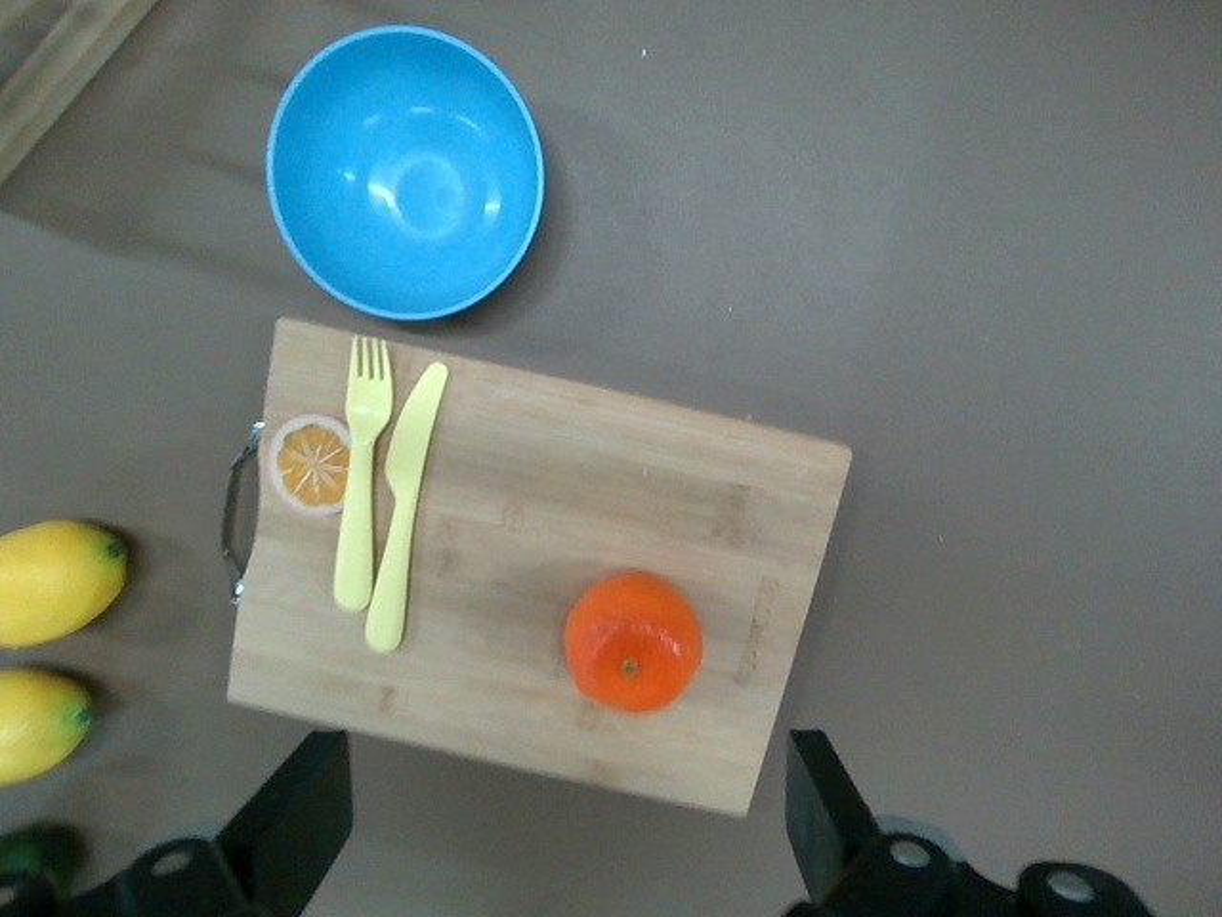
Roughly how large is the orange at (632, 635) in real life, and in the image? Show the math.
Physical size ≈ 7.4 cm
Edges: (632, 572), (632, 711)
Apparent size = 711 - 572 = 139 px
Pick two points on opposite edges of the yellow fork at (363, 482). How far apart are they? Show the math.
Physical size ≈ 16.0 cm
Edges: (355, 610), (373, 338)
Apparent size = √((373 - 355)² + (610 - 338)²) = 273 px
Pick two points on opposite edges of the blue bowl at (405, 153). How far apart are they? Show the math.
Physical size ≈ 13.5 cm
Edges: (268, 172), (543, 172)
Apparent size = 543 - 268 = 275 px
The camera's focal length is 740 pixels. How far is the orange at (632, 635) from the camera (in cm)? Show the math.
Distance = focal length × physical size / apparent size = 740 × 7.4 / 139 = 39.4 cm
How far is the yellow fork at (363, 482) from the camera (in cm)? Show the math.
Distance = focal length × physical size / apparent size = 740 × 16.0 / 273 = 43.4 cm
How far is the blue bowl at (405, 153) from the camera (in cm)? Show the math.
Distance = focal length × physical size / apparent size = 740 × 13.5 / 275 = 36.3 cm
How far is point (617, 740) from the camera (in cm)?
45.4
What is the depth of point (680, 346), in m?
0.423
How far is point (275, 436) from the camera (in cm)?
42.2
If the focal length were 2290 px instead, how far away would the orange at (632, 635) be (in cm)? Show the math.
Distance = focal length × physical size / apparent size = 2290 × 7.4 / 139 = 121.9 cm
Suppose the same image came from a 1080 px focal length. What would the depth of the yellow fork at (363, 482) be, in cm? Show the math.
Distance = focal length × physical size / apparent size = 1080 × 16.0 / 273 = 63.3 cm
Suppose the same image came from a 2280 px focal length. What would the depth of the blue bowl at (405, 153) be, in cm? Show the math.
Distance = focal length × physical size / apparent size = 2280 × 13.5 / 275 = 111.9 cm
